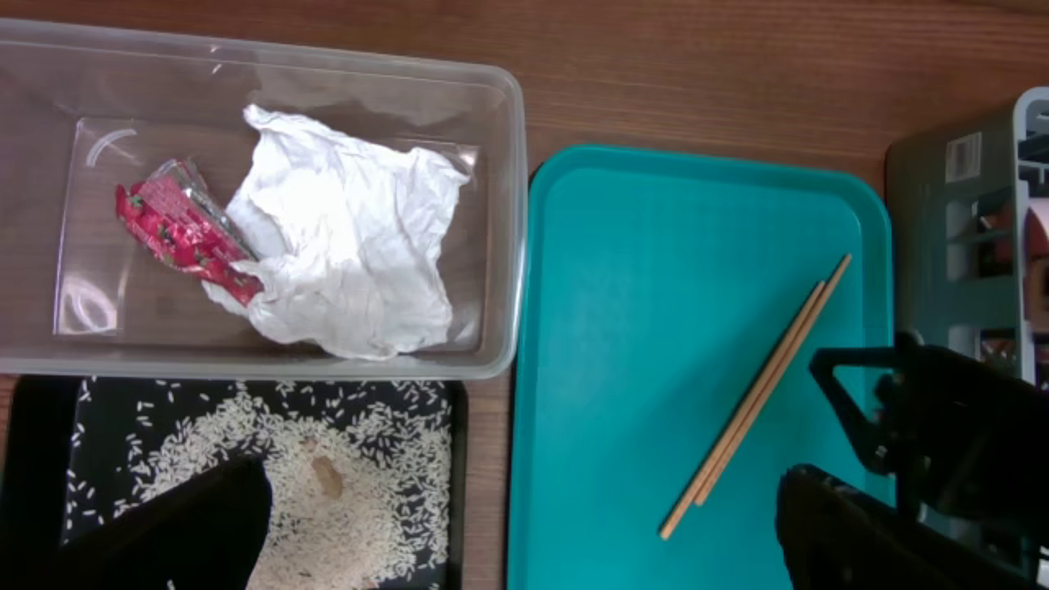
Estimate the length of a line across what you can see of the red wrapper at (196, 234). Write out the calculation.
Real size ≈ 4.9 cm
Edge pixels: (159, 259), (225, 216)
Size in the image = √((225 - 159)² + (259 - 216)²) = 79 px
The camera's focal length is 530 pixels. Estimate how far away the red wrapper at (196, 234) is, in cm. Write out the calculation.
Depth = focal length · real size / size in the image = 530 · 4.9 / 79 = 32.9 cm
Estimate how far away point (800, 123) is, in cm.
45.8
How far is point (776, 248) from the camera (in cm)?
44.0
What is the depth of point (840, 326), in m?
0.441
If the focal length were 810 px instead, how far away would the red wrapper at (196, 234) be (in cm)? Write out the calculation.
Depth = focal length · real size / size in the image = 810 · 4.9 / 79 = 50.2 cm
